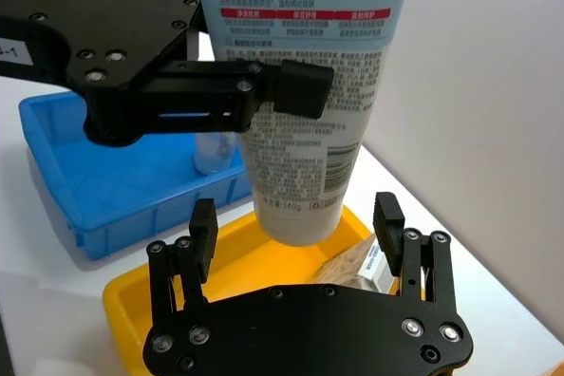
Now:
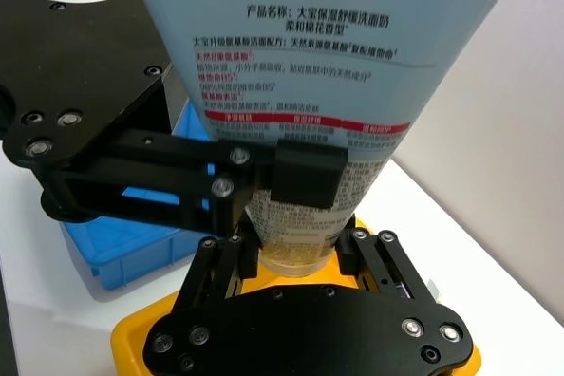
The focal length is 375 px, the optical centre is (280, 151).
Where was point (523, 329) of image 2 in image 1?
[474, 293]
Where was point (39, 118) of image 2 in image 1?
[90, 55]
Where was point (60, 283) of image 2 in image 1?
[43, 252]
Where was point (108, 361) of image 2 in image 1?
[94, 324]
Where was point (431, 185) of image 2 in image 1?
[396, 167]
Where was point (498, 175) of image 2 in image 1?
[457, 156]
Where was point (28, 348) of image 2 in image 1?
[14, 313]
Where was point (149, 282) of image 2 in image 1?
[132, 252]
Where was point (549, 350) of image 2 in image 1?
[495, 310]
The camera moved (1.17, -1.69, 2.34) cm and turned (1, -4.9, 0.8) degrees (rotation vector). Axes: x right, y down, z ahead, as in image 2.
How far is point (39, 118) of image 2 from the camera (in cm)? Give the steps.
Match in image 1: (90, 55)
Lens distortion: small
Without the rotation = (90, 55) rotated by (-1, 4.9, -0.8) degrees = (128, 68)
Parallax in x = 128 - 39 = 89 px
Pixels from centre = 128 - 280 = -152 px
Depth = (focal length * move right - pixels from centre * move ahead) / parallax = (375 * 1.17 - (-152) * 2.34) / 89 = (438.75 - (-355.68)) / 89 = 794.43 / 89 = 8.9 cm
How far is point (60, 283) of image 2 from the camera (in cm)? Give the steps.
Match in image 1: (43, 252)
Lens distortion: small
Without the rotation = (43, 252) rotated by (-1, 4.9, -0.8) degrees = (86, 257)
Parallax in x = 86 - 60 = 26 px
Pixels from centre = 86 - 280 = -194 px
Depth = (focal length * move right - pixels from centre * move ahead) / parallax = (375 * 1.17 - (-194) * 2.34) / 26 = (438.75 - (-453.96)) / 26 = 892.71 / 26 = 34.3 cm
